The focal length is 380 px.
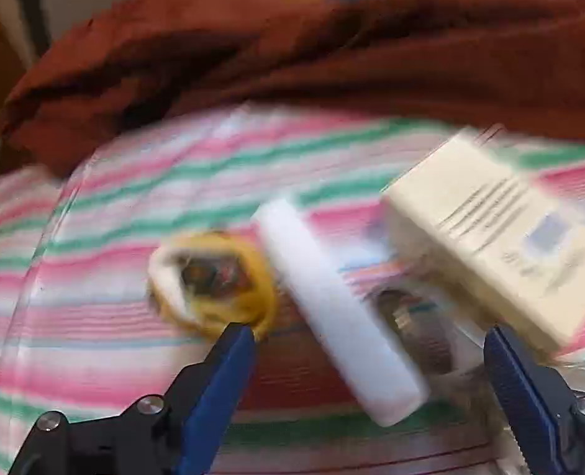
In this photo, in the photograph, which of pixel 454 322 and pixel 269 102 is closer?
pixel 454 322

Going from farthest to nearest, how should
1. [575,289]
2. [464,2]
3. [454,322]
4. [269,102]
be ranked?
[269,102]
[464,2]
[454,322]
[575,289]

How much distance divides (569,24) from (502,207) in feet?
0.492

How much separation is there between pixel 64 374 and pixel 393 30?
12.65 inches

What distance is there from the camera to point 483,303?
12.9 cm

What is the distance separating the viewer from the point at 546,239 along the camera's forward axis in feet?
0.377

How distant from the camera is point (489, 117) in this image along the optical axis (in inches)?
8.43

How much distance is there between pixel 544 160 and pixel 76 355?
320 millimetres

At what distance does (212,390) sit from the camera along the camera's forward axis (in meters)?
0.088

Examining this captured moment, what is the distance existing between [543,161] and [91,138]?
0.387 m

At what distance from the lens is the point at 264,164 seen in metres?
0.253

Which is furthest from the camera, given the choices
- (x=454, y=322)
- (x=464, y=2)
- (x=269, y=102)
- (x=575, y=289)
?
(x=269, y=102)

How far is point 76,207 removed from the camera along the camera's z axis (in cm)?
30.0

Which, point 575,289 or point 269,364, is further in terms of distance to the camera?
point 269,364

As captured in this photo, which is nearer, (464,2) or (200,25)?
(464,2)

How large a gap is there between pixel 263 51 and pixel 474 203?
240 millimetres

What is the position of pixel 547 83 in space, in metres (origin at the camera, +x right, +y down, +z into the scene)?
(0.155, -0.097, 0.184)

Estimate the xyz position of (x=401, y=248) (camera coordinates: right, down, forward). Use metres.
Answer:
(0.050, 0.005, 0.171)

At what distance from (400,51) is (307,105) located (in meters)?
0.081

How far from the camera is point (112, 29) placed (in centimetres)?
31.5

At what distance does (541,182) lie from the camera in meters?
0.185

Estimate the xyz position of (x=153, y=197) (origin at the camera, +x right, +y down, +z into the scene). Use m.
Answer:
(-0.104, -0.028, 0.269)

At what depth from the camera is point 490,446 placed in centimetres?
12.5
